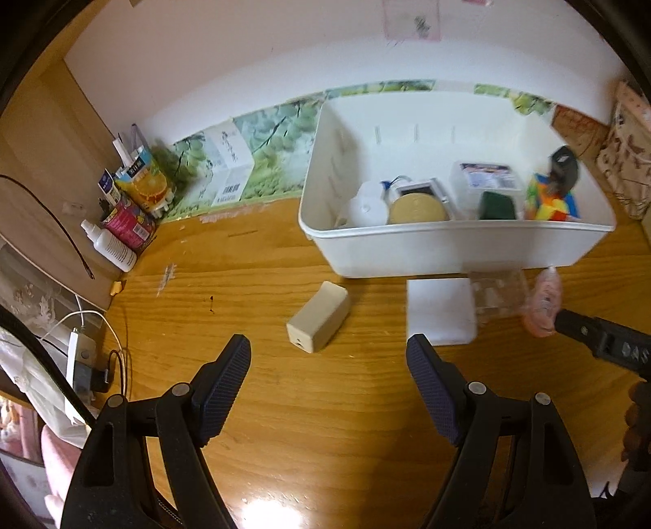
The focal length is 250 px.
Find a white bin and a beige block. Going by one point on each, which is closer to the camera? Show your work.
White bin: at (374, 136), depth ≈ 34.0 cm
Beige block: at (313, 326), depth ≈ 19.0 cm
Depths: 19.0 < 34.0
Closer: beige block
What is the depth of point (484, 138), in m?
0.299
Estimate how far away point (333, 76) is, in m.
0.266
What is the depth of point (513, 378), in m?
0.164
